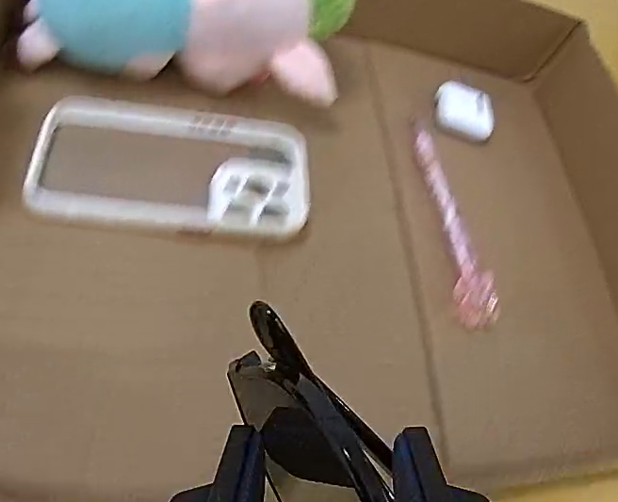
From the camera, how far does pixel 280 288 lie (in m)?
0.292

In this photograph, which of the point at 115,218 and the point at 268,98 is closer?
the point at 115,218

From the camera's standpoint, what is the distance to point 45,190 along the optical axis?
0.277 metres

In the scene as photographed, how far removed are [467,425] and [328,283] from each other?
0.345ft

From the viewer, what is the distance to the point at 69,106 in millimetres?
306

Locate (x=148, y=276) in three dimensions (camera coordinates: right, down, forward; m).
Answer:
(-0.078, 0.012, 0.272)

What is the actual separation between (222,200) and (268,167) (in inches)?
1.52

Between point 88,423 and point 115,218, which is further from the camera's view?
point 115,218

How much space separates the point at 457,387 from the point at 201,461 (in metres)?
0.140

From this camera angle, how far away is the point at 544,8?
1.348ft

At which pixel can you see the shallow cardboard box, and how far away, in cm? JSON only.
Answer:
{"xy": [146, 321], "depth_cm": 26.0}

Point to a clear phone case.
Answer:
(170, 170)

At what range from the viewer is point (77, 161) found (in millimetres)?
293

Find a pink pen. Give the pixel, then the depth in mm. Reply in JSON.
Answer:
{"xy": [452, 227], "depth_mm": 339}

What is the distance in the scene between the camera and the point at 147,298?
266 millimetres

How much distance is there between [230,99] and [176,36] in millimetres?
65

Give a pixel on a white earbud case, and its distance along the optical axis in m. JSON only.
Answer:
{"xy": [463, 111], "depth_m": 0.394}

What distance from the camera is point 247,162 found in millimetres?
326

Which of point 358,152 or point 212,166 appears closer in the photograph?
point 212,166

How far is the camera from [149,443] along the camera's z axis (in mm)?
231

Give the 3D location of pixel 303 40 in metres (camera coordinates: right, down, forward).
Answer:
(-0.003, -0.121, 0.317)
